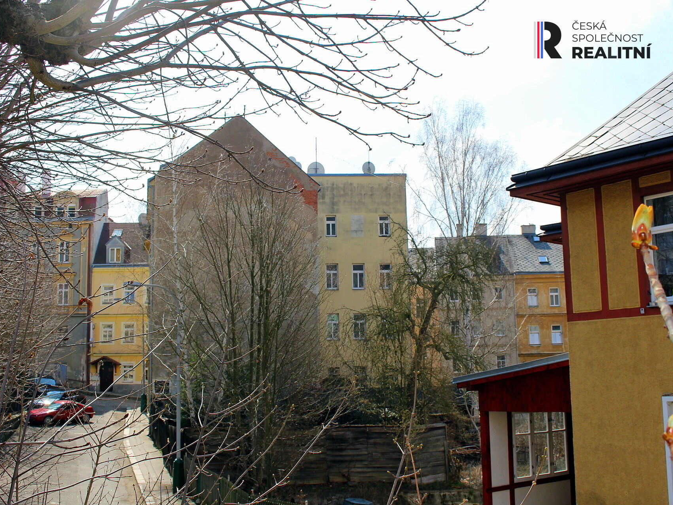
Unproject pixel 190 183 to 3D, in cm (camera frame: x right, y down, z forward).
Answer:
(-138, -65, 596)

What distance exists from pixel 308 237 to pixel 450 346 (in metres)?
6.61

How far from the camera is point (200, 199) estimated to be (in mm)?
24214

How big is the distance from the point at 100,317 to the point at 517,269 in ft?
96.6

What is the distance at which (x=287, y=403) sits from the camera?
1729cm

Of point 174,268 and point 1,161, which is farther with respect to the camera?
point 174,268

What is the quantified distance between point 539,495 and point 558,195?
252 inches

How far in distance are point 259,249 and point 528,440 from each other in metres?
8.68

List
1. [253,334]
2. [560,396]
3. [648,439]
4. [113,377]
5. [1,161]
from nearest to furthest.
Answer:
[1,161] → [648,439] → [560,396] → [253,334] → [113,377]

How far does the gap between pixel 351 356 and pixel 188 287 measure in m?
8.53

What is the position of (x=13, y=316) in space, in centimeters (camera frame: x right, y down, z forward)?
(-406, 80, 793)

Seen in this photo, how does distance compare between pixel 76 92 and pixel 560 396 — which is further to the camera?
pixel 560 396

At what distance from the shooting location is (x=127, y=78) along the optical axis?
4.80m

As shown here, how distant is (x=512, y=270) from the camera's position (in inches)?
1649

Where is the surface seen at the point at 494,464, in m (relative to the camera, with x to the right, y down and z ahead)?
(3.01, 4.06, 11.97)

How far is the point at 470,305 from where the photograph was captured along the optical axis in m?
23.0

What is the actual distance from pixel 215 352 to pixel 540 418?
8.69 metres

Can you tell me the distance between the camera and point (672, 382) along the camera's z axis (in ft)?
27.2

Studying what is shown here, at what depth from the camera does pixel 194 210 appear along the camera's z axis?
20.2 metres

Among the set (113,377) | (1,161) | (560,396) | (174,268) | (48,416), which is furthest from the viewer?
(113,377)

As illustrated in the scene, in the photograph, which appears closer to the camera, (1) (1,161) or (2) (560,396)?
(1) (1,161)

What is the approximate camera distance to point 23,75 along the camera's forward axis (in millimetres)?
5102

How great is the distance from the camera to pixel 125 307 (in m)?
47.6
